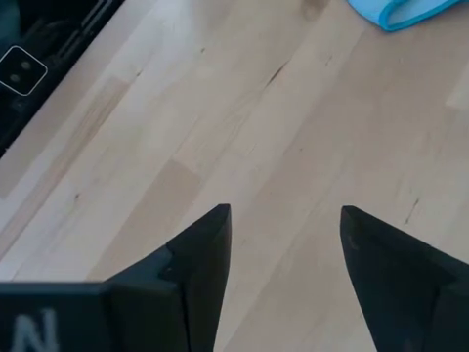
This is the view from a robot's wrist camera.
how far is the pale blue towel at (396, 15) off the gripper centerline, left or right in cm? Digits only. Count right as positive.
11.8
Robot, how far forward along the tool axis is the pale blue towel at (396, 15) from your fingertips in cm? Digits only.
22.6
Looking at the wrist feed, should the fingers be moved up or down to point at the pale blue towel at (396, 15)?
up
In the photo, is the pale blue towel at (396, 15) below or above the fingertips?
above
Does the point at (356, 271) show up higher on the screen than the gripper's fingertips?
no
